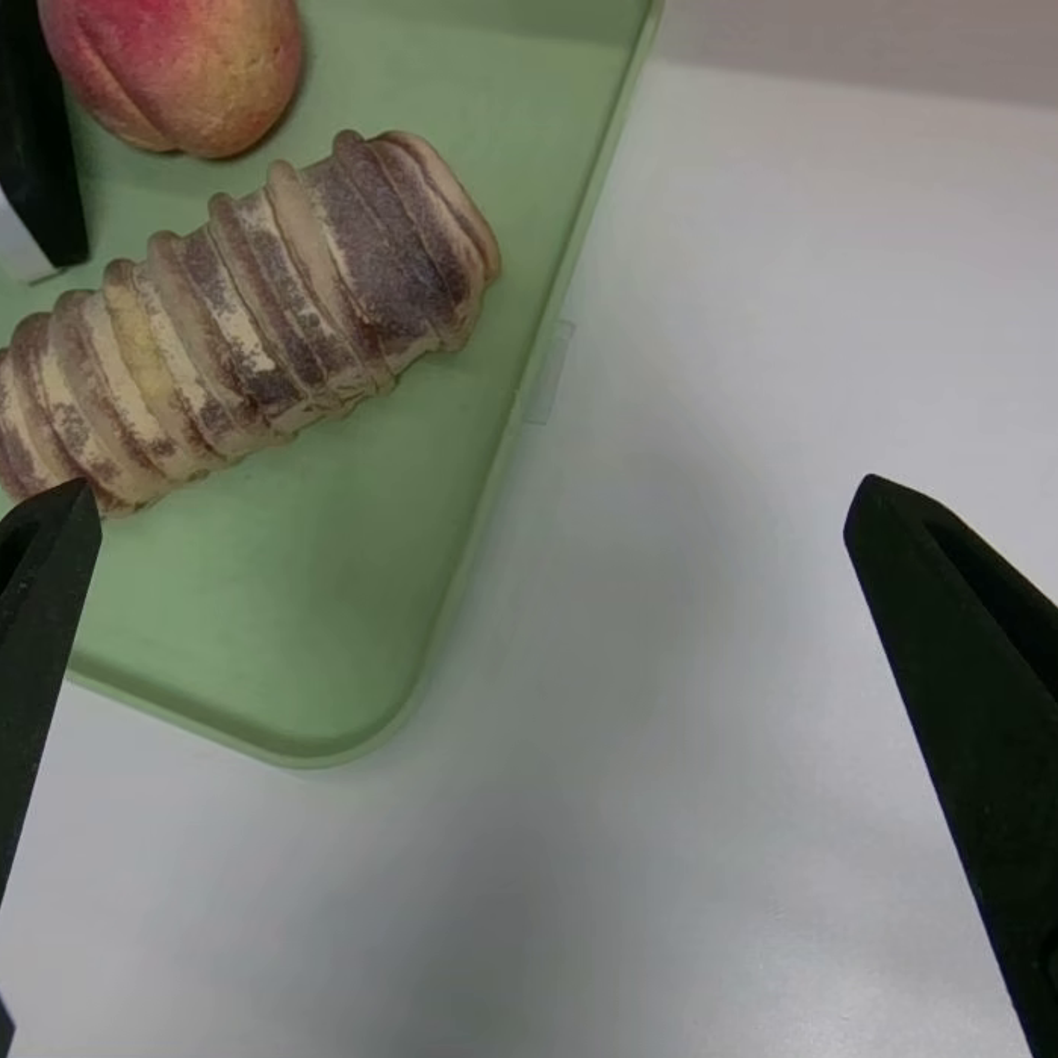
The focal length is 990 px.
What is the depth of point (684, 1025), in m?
0.230
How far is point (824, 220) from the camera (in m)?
0.262
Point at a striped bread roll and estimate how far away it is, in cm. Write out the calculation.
Position in the image: (238, 335)
Opposite edges: (175, 234), (292, 436)
Size in pixels = √((292 − 175)² + (436 − 234)²) = 233 px
Real size ≈ 6.3 cm
Distance = focal length × real size ÷ size in pixels = 990 × 6.3 ÷ 233 = 26.8 cm
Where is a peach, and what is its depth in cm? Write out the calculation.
Position in the image: (177, 65)
Opposite edges: (65, 79), (297, 79)
Size in pixels = 297 − 65 = 232 px
Real size ≈ 6.6 cm
Distance = focal length × real size ÷ size in pixels = 990 × 6.6 ÷ 232 = 28.2 cm
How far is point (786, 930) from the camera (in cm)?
22.9
